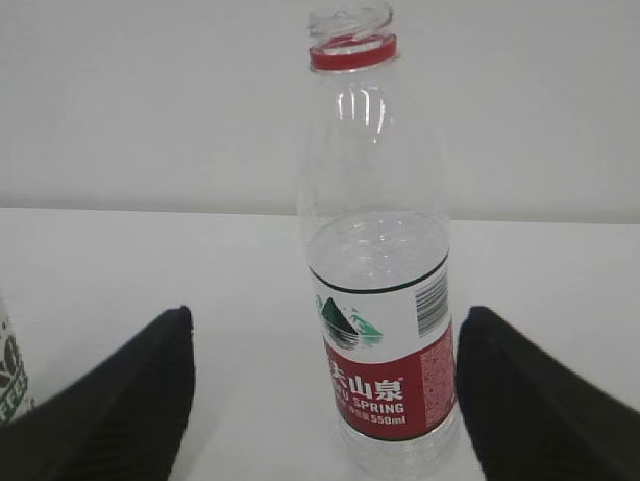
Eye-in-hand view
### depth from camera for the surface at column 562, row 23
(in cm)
About 36.4 cm.

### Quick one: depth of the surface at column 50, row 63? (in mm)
Looks like 514 mm.

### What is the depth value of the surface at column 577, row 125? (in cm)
About 40.3 cm.

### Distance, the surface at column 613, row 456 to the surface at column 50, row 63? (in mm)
Best guess: 581 mm.

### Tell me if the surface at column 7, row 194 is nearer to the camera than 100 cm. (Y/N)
Y.

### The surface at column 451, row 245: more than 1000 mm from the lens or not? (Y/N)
N.

